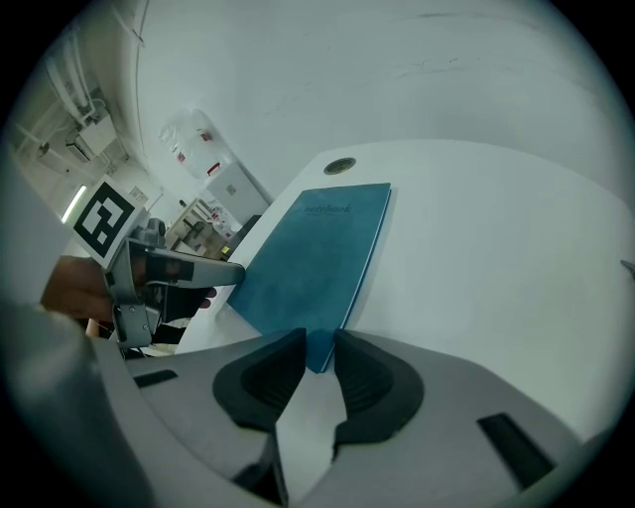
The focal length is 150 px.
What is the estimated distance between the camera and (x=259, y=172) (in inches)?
34.79

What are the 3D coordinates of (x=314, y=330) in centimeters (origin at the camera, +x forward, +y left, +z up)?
(12.3, 0.4, -6.6)

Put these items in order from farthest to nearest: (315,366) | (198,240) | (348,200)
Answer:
1. (198,240)
2. (348,200)
3. (315,366)

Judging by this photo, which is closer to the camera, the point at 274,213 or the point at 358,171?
the point at 358,171

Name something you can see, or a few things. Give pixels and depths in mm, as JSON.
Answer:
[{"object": "notebook", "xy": [317, 253], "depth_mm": 155}]

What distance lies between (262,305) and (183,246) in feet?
3.20

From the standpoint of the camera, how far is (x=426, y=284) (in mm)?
105

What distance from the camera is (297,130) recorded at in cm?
53.5

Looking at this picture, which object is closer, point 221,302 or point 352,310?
point 352,310

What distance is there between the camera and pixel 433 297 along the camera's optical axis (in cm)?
9.8

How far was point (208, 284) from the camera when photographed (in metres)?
0.13

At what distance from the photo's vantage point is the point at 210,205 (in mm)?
956

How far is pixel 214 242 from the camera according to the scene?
99.66 inches

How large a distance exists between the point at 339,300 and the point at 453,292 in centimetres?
9.5

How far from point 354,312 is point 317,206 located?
14.1 cm

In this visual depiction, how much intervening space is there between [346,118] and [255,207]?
892mm

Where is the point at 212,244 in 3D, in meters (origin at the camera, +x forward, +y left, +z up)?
(2.520, 2.031, 0.203)

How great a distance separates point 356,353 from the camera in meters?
0.07
